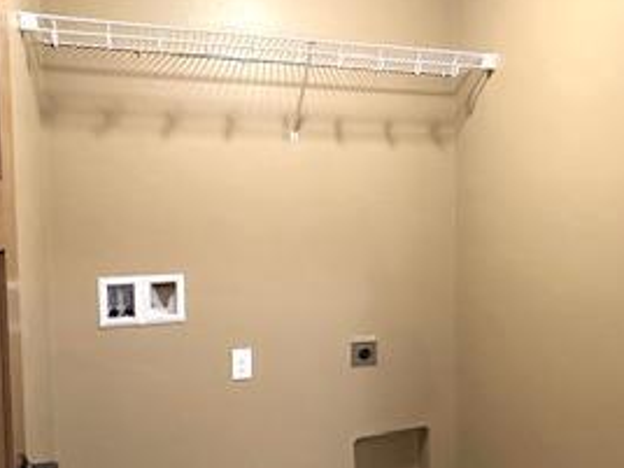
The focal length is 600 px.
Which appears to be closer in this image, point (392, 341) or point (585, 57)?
point (585, 57)

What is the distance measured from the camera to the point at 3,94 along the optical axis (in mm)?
1071

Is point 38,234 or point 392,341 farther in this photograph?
point 392,341

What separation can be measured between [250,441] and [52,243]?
40.4 inches

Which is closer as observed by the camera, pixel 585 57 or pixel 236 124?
pixel 585 57

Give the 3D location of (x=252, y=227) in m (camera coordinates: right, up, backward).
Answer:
(-0.21, 0.02, -2.31)

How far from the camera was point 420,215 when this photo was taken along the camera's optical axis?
2485 millimetres

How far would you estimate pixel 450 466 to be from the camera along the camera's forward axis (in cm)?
256

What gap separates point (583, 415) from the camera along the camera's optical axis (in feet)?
5.79

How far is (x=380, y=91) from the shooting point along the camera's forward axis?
240 cm

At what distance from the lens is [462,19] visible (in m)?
2.47

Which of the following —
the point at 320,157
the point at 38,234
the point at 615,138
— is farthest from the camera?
the point at 320,157

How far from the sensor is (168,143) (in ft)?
7.31

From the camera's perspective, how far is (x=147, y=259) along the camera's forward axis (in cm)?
223

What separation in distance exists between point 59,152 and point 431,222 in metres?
1.43

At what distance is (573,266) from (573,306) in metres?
0.12

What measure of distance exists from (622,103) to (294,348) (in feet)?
4.73

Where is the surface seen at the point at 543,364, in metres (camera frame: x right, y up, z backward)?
(0.78, -0.44, -1.95)

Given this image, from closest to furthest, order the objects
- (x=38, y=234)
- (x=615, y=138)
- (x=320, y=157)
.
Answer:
(x=615, y=138), (x=38, y=234), (x=320, y=157)

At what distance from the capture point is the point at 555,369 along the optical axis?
1.89m

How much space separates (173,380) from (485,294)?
122cm

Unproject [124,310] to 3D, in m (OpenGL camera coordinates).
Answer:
(-0.66, -0.28, -2.22)

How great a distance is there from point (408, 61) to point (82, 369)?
1582 millimetres
